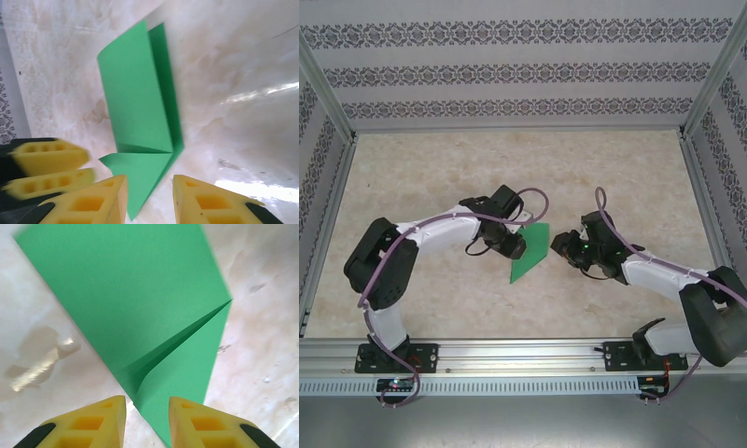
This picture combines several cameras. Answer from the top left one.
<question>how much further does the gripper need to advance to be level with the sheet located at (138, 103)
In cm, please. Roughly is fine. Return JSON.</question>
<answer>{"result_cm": 8}</answer>
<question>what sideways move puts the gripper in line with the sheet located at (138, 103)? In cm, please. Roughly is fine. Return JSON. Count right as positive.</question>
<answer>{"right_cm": -1}</answer>
